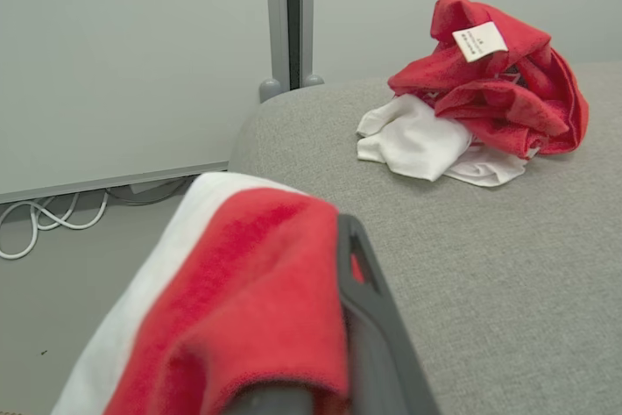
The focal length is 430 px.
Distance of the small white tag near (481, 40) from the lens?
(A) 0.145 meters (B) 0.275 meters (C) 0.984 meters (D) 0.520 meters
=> B
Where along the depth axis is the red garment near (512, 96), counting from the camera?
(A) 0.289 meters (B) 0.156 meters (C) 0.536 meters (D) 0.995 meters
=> A
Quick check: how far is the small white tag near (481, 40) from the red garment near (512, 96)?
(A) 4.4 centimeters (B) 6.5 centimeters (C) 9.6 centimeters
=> A
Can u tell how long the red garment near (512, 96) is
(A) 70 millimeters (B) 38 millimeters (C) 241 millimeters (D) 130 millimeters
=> D
